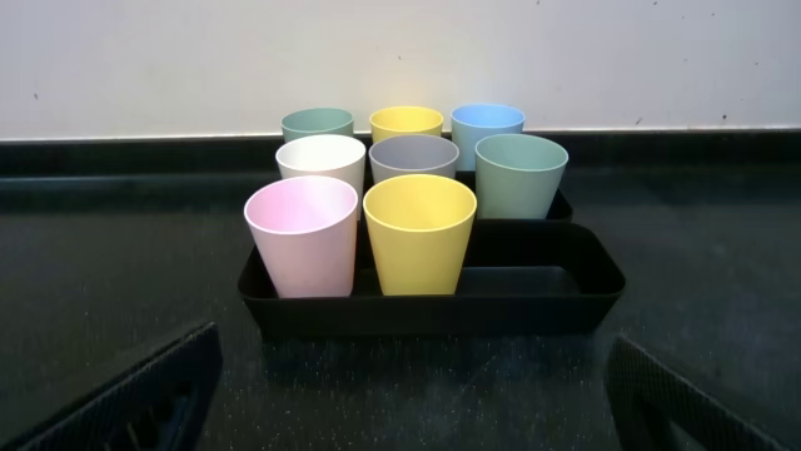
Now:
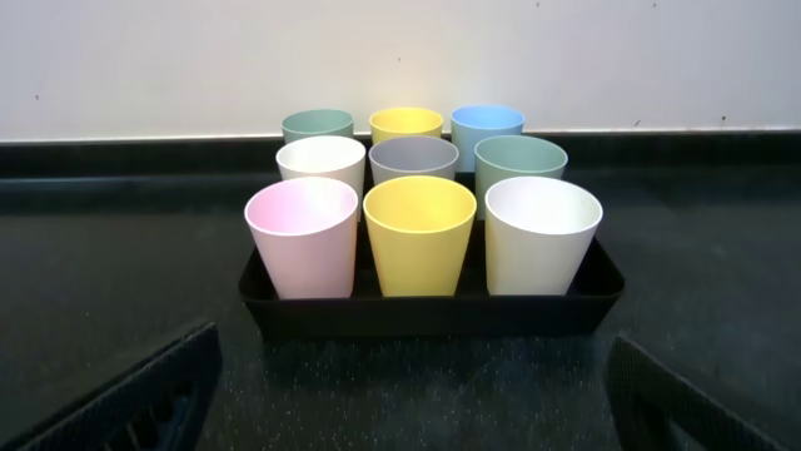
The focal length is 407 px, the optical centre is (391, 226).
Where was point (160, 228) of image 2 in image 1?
[160, 227]
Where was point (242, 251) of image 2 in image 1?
[241, 250]
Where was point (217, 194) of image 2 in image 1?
[216, 193]
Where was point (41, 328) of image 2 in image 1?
[40, 328]
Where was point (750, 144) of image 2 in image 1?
[751, 143]
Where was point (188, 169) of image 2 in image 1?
[187, 168]
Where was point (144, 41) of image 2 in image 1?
[143, 40]
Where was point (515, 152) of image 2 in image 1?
[515, 150]
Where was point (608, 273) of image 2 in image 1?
[609, 272]
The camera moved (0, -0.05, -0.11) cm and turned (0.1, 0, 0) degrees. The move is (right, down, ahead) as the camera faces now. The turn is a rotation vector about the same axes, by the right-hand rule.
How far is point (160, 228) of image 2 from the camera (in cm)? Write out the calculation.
Same point in image 1: (160, 227)
Lens distortion: small
Without the rotation = (160, 227) rotated by (-0.1, 0, 0) degrees = (160, 228)
Shift in x = 160 - 160 = 0 px, too small to triangulate
Depth by eye ≈ 42.4 cm
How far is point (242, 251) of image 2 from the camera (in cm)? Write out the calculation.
Same point in image 1: (241, 250)
Lens distortion: small
Without the rotation = (241, 250) rotated by (-0.1, 0, 0) degrees = (241, 251)
Shift in x = 241 - 242 = -1 px, too small to triangulate
Depth by eye ≈ 38.7 cm
